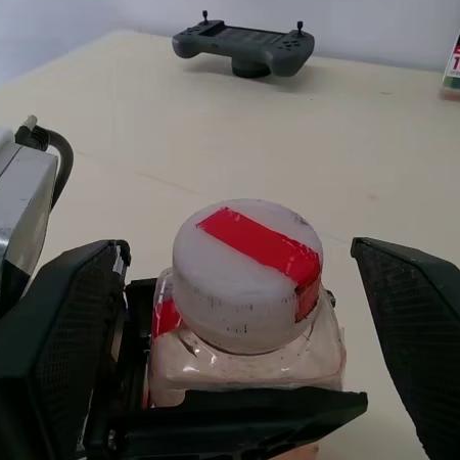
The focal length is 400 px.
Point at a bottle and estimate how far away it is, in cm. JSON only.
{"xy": [245, 308], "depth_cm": 8.1}
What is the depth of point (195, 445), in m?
0.090
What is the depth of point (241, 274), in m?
0.083
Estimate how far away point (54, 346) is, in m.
0.063
